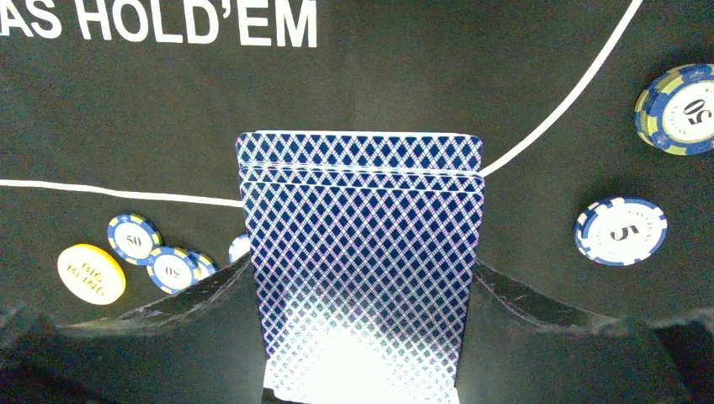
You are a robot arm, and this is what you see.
Prompt: Along the viewing direction, how far away is the surface at <279, 143> (centimetres)?
Response: 9.4 cm

Prompt: Could you tell me how far apart the surface at <277, 58> and the surface at <546, 87> really are (centimetres)?
Response: 13.9 cm

Prompt: the depth at the surface at <163, 183> (centimetres)?
Response: 23.4 cm

Prompt: how far away is the surface at <163, 183> from the surface at <409, 376>
In centimetres, please.
Response: 19.8 cm

Prompt: Which is farther away in this picture, the surface at <277, 58> or the surface at <409, 376>?
Response: the surface at <277, 58>

Prompt: Based on this photo, what's the distance between the surface at <279, 143> and the surface at <319, 103> (centimetres)?
Response: 11.2 cm

Prompt: How far away does the surface at <546, 87> sit from the point where this was shot (centimetres)?
Response: 18.0 cm

